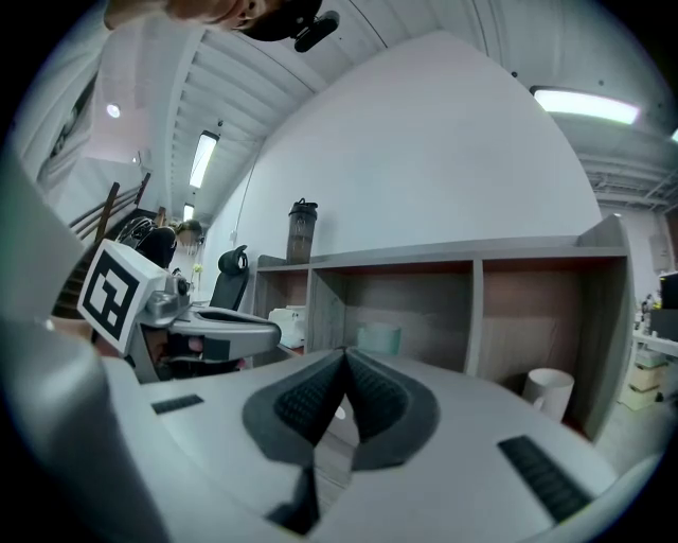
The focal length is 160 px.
<question>For pixel (344, 364) and pixel (242, 200), whose distance to the camera is larger? Tell me briefly.</question>
<answer>Between pixel (242, 200) and pixel (344, 364), the one that lies farther from the camera is pixel (242, 200).</answer>
<question>Depth estimate for pixel (376, 165), please. Roughly is fine. Tell me briefly.</question>
<answer>In this image, the depth of pixel (376, 165) is roughly 440 millimeters.</answer>
<question>What's the depth to pixel (444, 365)? Roughly is fine. Tell me briefly.</question>
<answer>Pixel (444, 365) lies at roughly 262 millimeters from the camera.</answer>
<question>How far off is pixel (291, 244) from whoever took this picture? Roughly is fine. Tell me briefly.</question>
<answer>The camera sees pixel (291, 244) at a depth of 455 millimeters.</answer>
<question>From where this photo was taken, how far away is pixel (438, 176)? Roughly is fine. Tell me briefly.</question>
<answer>From the viewpoint of this photo, pixel (438, 176) is 322 millimeters away.</answer>
<question>How far are pixel (291, 244) and pixel (242, 200) from each other? Roughly is fine. Tell me briefly.</question>
<answer>From pixel (291, 244) to pixel (242, 200) it is 1396 millimeters.</answer>
<question>Estimate the camera's range to pixel (358, 284). Roughly is fine. Tell me briefly.</question>
<answer>In camera coordinates, pixel (358, 284) has a depth of 419 millimeters.</answer>
